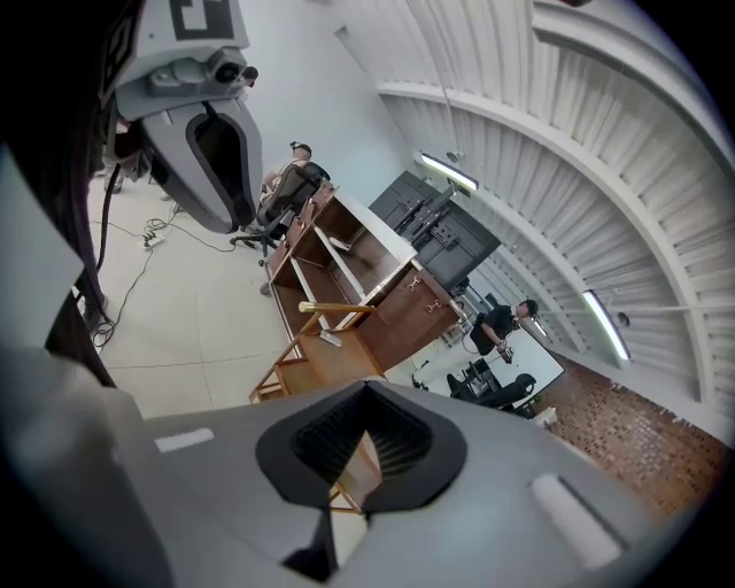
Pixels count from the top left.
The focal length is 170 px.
Q: So how far away from us is the low wooden cart at x=309, y=349 in this picture (cm)?
A: 51.6 cm
Q: So how far away from us is point x=210, y=308 in this picture (cm)?
A: 92.1 cm
Q: So how far away from us is the dark brown cabinet at x=410, y=311 in this picture (cm)?
A: 71.6 cm
